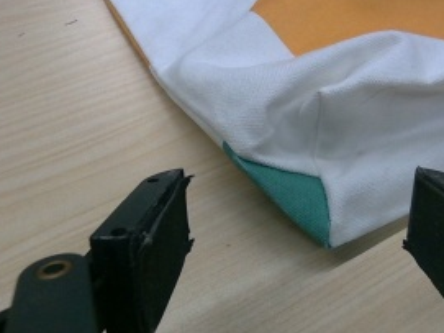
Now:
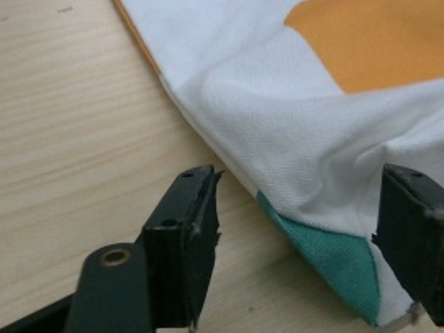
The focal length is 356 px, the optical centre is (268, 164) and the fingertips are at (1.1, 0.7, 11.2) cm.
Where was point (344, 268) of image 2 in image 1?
[298, 198]
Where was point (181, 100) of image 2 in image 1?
[164, 82]
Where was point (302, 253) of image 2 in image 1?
[260, 186]
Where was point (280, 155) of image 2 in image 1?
[237, 107]
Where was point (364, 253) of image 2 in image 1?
[316, 187]
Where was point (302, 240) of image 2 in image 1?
[259, 176]
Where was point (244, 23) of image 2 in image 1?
[219, 15]
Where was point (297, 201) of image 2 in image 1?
[252, 144]
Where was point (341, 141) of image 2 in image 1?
[283, 91]
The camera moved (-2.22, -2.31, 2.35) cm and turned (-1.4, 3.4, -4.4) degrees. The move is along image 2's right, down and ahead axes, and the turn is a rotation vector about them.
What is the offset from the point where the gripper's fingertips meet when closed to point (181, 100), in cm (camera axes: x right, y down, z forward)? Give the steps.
In image 1: (164, 82)
Lens distortion: small
Without the rotation = (164, 82) rotated by (1.4, -3.4, 4.4) degrees = (147, 62)
Parallax in y = 62 - 100 = -38 px
Pixels from centre = 62 - 164 = -102 px
Depth = (focal length * move down - pixels from centre * move ahead) / parallax = (356 * (-2.31) - (-102) * 2.35) / (-38) = (-822.36 - (-239.7)) / (-38) = -582.66 / (-38) = 15.3 cm
Right of the camera = (x - centre x) * depth / focal length = (181 - 268) * 15.3 / 356 = -3.7 cm
Down from the camera = (y - centre y) * depth / focal length = (100 - 164) * 15.3 / 356 = -2.8 cm
Offset = (right, down, depth) - fingertips = (-3.7, -2.8, 15.3) - (1.1, 0.7, 11.2) = (-4.8, -3.5, 4.1) cm
Would closing now pinch that exact spot? no
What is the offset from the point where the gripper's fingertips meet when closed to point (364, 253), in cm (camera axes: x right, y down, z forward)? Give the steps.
In image 1: (316, 187)
Lens distortion: small
Without the rotation = (316, 187) rotated by (1.4, -3.4, 4.4) degrees = (293, 181)
Parallax in y = 181 - 253 = -72 px
Pixels from centre = 181 - 164 = 17 px
Depth = (focal length * move down - pixels from centre * move ahead) / parallax = (356 * (-2.31) - 17 * 2.35) / (-72) = (-822.36 - 39.95) / (-72) = -862.31 / (-72) = 12.0 cm
Right of the camera = (x - centre x) * depth / focal length = (364 - 268) * 12.0 / 356 = 3.2 cm
Down from the camera = (y - centre y) * depth / focal length = (253 - 164) * 12.0 / 356 = 3.0 cm
Offset = (right, down, depth) - fingertips = (3.2, 3.0, 12.0) - (1.1, 0.7, 11.2) = (2.1, 2.3, 0.8) cm
Would closing now pinch that exact spot? no
